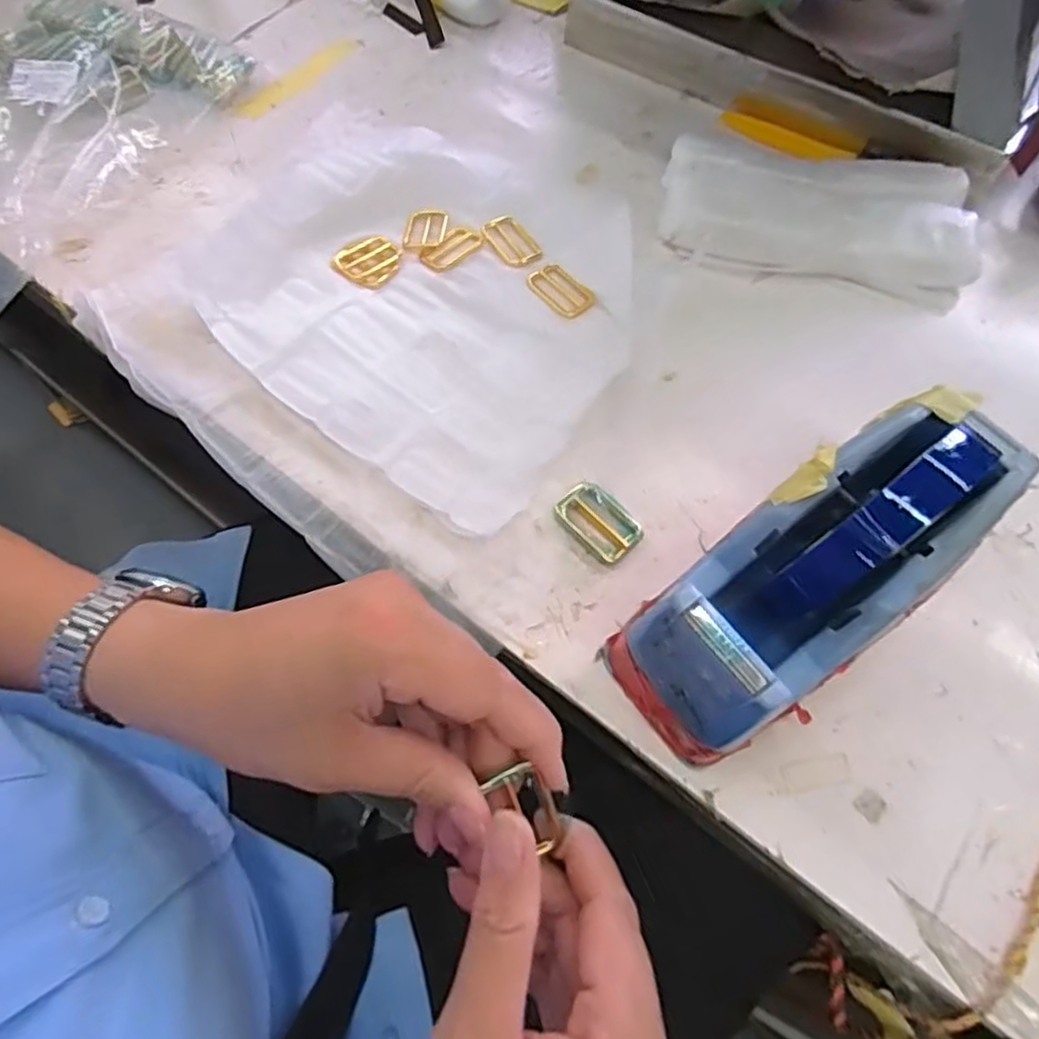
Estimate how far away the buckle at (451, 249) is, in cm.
50.5
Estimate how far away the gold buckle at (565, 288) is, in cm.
48.7
